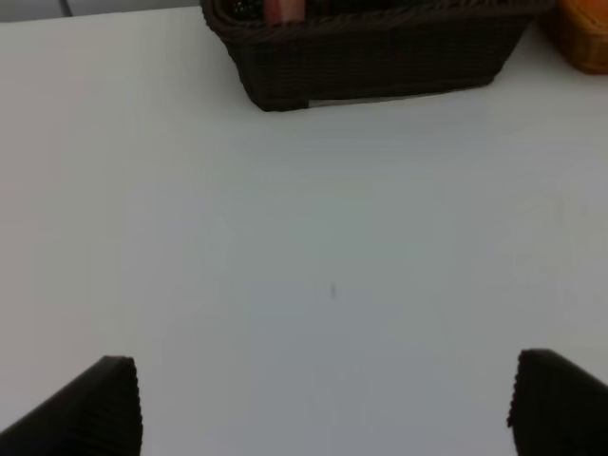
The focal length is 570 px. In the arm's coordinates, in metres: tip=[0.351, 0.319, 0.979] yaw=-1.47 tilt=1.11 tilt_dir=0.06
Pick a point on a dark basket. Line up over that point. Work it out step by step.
Dark basket: pixel (381, 62)
Going straight down, the gripper lands: below the picture
Offset right in the picture ≈ 0.075 m
Offset up in the picture ≈ 0.376 m
Picture right, in the arm's axes = (cos(yaw), sin(yaw)) = (cos(-1.47), sin(-1.47)) = (0.101, -0.995)
Picture up, in the arm's axes = (-sin(yaw), cos(yaw)) = (0.995, 0.101)
Move = offset right · picture right + offset up · picture up = 0.075 · (0.101, -0.995) + 0.376 · (0.995, 0.101) = (0.382, -0.037) m
Target = tip + move = (0.351, 0.319) + (0.382, -0.037) = (0.733, 0.282) m
Length of the move = √(0.382² + (-0.037)²) = 0.384 m
Lined up before moving (within 0.02 m)? 0.384 ≥ 0.02, so no
